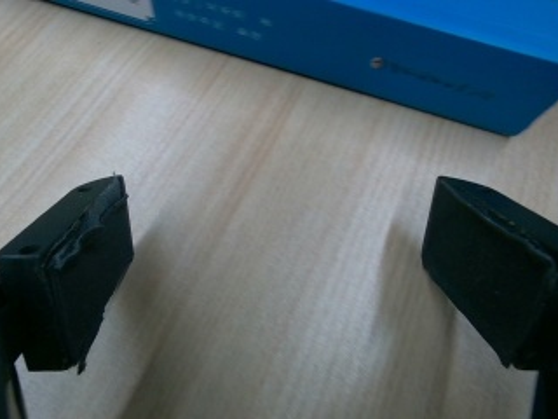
Range to the point at (51, 192) (m)?
Answer:
I'd say 0.103 metres.
Which sits further from the lens, the point at (286, 299) or the point at (501, 163)?
Answer:
the point at (501, 163)
Based on this photo, what's the distance between the point at (51, 192) and the point at (473, 217) (m)?
Answer:
Estimated: 0.107 metres.
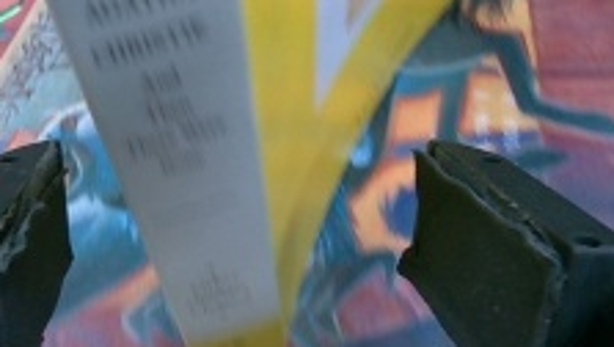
Range to the point at (576, 342) (m)?
Answer:
I'd say 0.078 metres.
Which sits further from the lens, the point at (318, 257) or the point at (39, 37)?
Answer:
the point at (39, 37)
Based on this photo, what's the distance between the point at (39, 37) and the point at (519, 329) (m)?
Answer:
Estimated: 0.155 metres.
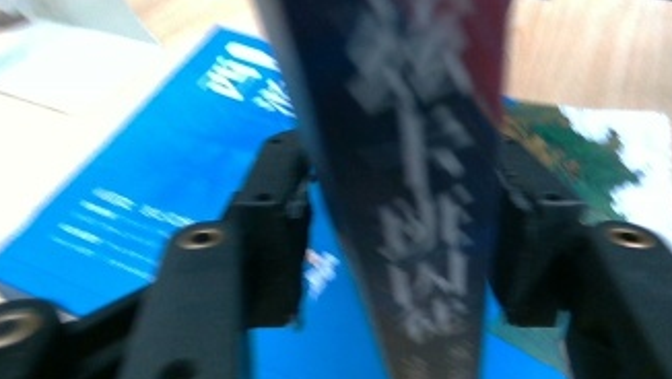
Range to the point at (233, 186) (m)?
Answer:
I'd say 0.194 metres.
Which sits further from the lens, the point at (182, 246) or the point at (46, 52)?
Answer:
the point at (46, 52)
Based on this photo, what's the distance between the point at (29, 169) and the point at (182, 246) (m)?
Answer:
Estimated: 0.233 metres.
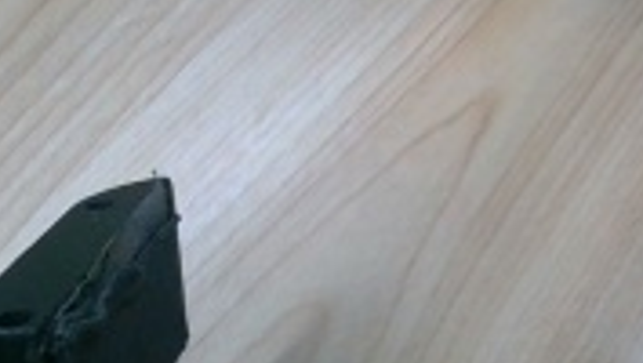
Range to the point at (495, 81) (m)?
Answer:
I'd say 0.144 metres.
Which sits further from the lens, the point at (561, 353) or the point at (328, 143)?
Answer:
the point at (328, 143)
Based on this photo, what's the distance between the point at (139, 335) and the point at (336, 295) (m)?
Answer:
Estimated: 0.040 metres.
